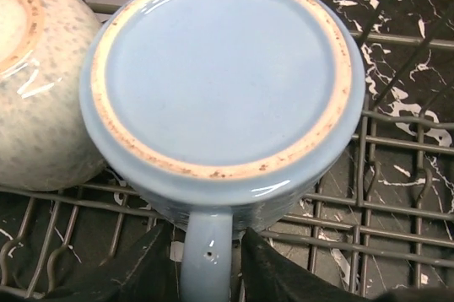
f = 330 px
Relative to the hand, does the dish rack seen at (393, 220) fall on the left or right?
I'd say right.
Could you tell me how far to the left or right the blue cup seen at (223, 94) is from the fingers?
Approximately 7 millimetres right.
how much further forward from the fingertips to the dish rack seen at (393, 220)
31 millimetres.
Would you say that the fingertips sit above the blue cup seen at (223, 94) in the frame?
No.
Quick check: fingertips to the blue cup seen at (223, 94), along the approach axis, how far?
Approx. 16 millimetres.
